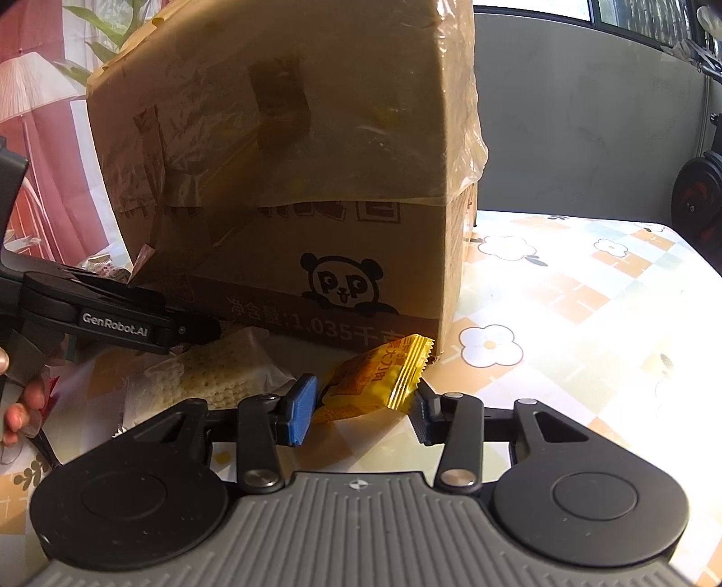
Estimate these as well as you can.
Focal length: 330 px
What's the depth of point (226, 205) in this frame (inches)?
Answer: Approximately 5.7 in.
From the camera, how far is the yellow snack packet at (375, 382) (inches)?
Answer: Approximately 5.0 in.
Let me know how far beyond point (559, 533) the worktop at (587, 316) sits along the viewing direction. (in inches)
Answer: Approximately 6.4 in.
